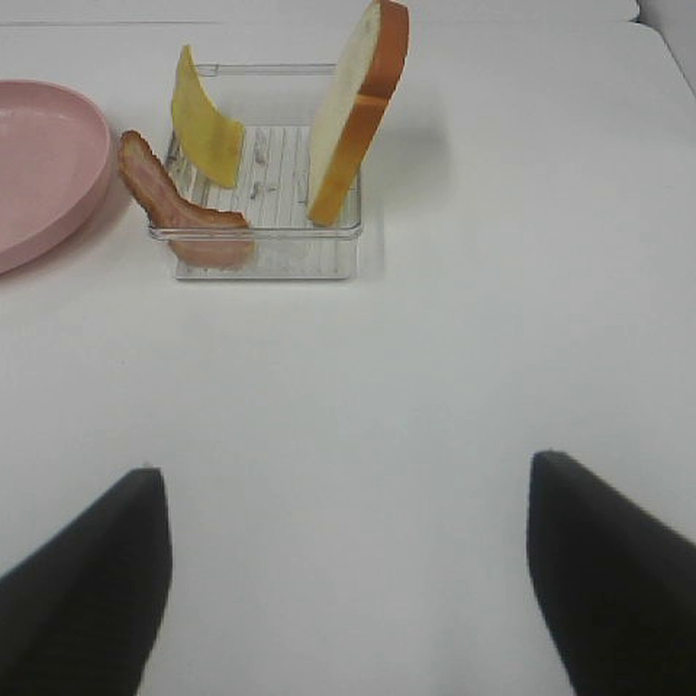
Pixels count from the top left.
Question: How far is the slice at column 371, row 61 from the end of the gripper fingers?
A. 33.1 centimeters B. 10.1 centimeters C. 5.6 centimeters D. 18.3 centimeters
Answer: A. 33.1 centimeters

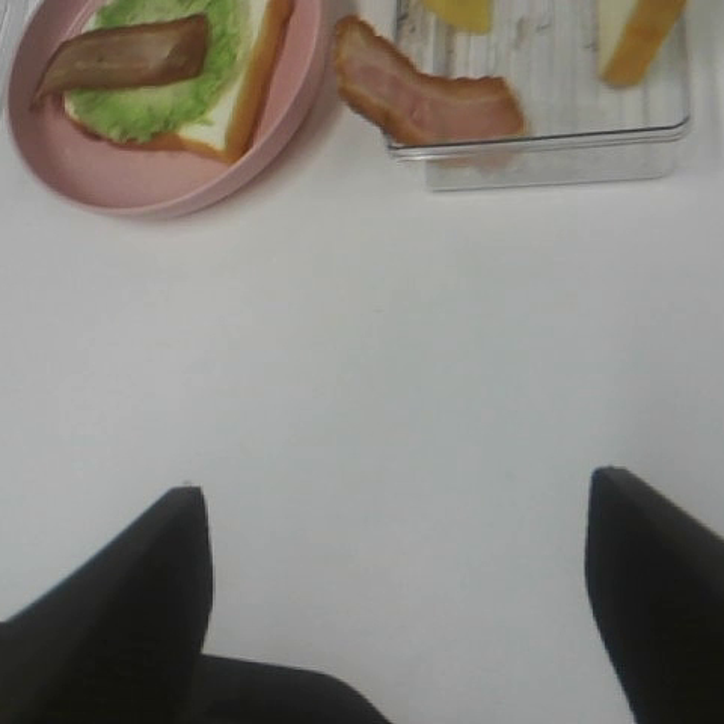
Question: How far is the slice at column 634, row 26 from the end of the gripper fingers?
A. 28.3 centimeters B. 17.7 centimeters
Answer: A. 28.3 centimeters

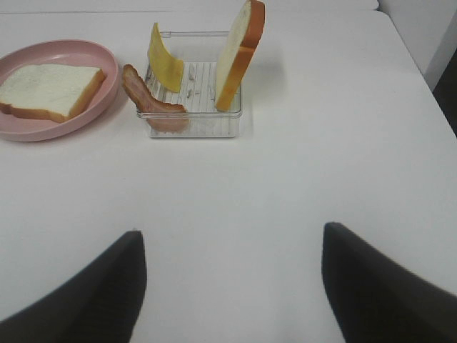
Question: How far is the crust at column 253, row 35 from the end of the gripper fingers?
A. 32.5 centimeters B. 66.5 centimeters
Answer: A. 32.5 centimeters

